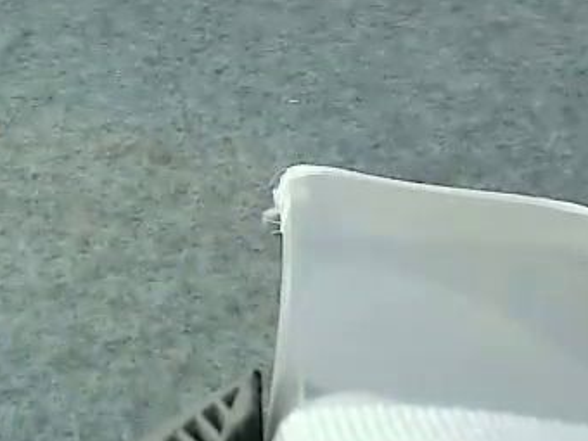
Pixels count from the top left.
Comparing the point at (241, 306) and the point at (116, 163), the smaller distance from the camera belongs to the point at (241, 306).
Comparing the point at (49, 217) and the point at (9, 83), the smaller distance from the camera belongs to the point at (49, 217).
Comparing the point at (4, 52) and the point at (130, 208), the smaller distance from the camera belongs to the point at (130, 208).
